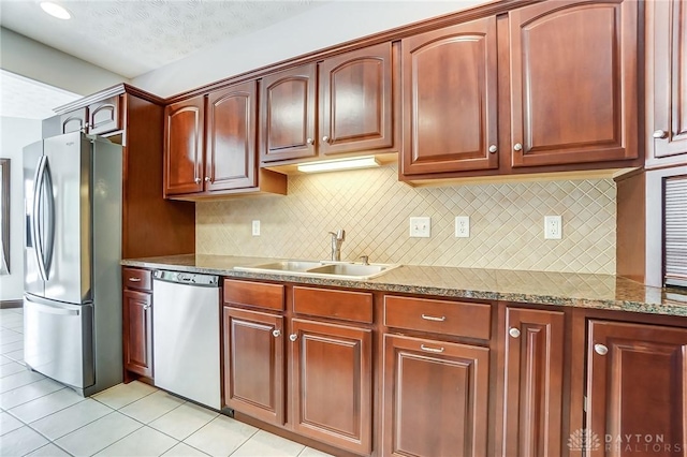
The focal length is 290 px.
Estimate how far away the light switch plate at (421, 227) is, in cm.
189.2
